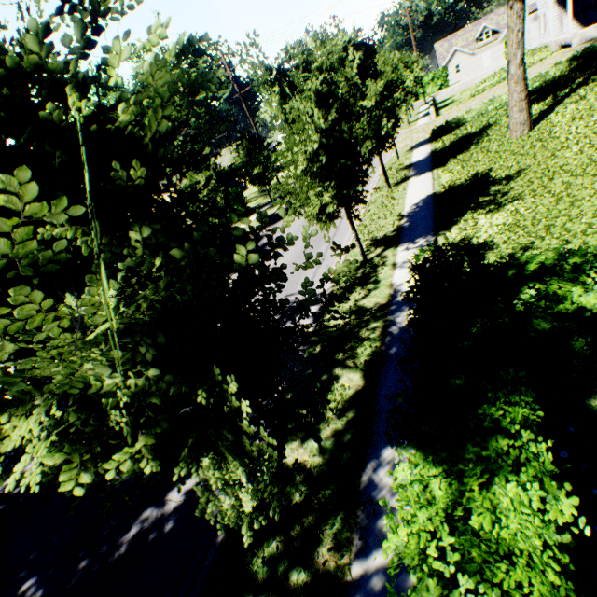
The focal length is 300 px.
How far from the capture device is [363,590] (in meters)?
3.33

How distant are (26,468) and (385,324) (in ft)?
35.0

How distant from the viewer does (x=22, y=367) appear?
3.68ft

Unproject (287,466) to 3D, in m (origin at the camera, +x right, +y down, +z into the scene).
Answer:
(-0.18, 2.80, 4.96)

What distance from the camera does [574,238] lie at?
20.8 ft

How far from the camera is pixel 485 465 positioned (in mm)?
2385

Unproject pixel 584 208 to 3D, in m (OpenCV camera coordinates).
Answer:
(6.64, -2.09, 6.93)

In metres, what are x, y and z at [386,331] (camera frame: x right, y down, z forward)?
(1.98, 0.74, 6.71)

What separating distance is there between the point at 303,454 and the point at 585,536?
3.45 m

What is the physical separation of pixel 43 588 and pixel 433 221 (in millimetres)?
12992

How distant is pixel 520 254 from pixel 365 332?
389cm

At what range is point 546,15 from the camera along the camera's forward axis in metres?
28.6

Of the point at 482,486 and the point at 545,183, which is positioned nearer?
the point at 482,486

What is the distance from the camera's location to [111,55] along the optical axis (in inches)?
80.4

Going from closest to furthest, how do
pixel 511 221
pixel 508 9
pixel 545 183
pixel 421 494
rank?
1. pixel 421 494
2. pixel 511 221
3. pixel 545 183
4. pixel 508 9

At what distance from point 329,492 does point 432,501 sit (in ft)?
7.74

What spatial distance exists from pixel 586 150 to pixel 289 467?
1209 cm

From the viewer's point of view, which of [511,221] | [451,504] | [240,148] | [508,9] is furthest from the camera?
[240,148]

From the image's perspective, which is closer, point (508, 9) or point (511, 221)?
point (511, 221)

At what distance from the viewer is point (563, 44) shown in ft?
84.4

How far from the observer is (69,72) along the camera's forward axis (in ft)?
7.98

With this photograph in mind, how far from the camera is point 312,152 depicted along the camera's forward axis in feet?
24.2

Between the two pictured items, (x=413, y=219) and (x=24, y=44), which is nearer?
(x=24, y=44)
